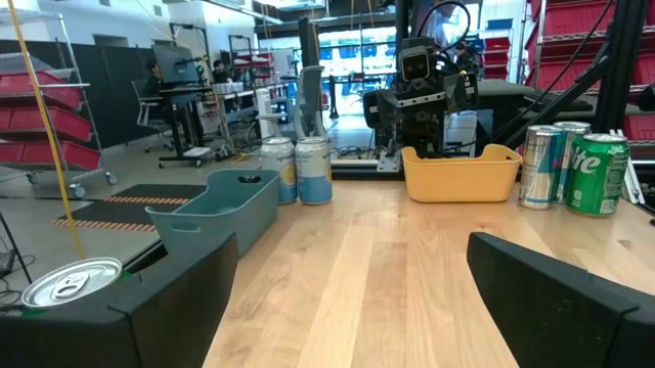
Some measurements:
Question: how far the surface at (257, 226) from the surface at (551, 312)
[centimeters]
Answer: Straight line: 46.3 centimeters.

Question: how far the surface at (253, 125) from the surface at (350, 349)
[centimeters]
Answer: Straight line: 458.9 centimeters.

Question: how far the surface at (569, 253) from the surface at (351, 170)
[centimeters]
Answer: Straight line: 47.7 centimeters.

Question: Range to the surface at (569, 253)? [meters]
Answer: Around 0.436 meters.

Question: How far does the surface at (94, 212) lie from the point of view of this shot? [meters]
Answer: Its depth is about 2.976 meters.

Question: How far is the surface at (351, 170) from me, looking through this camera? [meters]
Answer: It's about 0.810 meters away.

